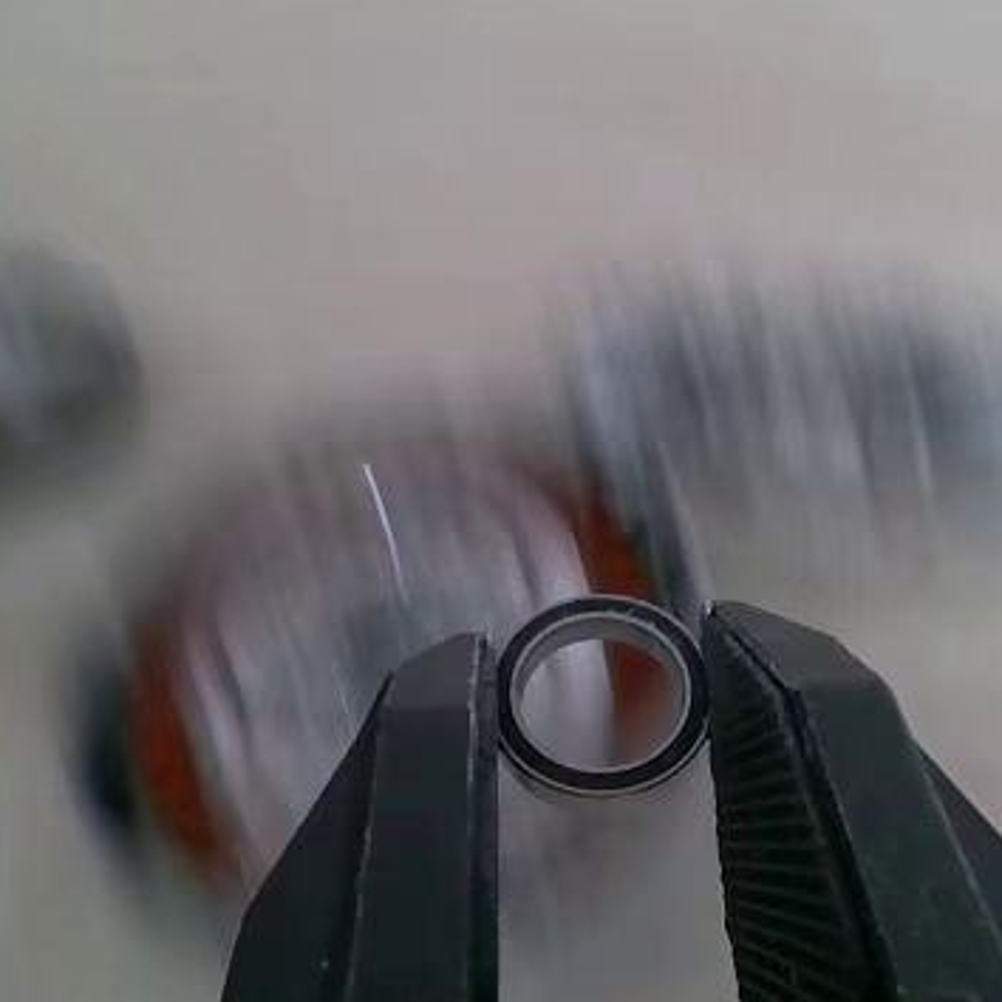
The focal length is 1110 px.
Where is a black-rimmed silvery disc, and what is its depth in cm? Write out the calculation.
Location: (559, 776)
Edges: (604, 595), (604, 796)
Span in pixels = 796 − 595 = 201 px
Real span ≈ 1.8 cm
Depth = focal length × real span / span in pixels = 1110 × 1.8 / 201 = 9.9 cm
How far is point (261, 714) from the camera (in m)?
0.137
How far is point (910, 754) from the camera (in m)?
0.069
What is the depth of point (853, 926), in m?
0.062
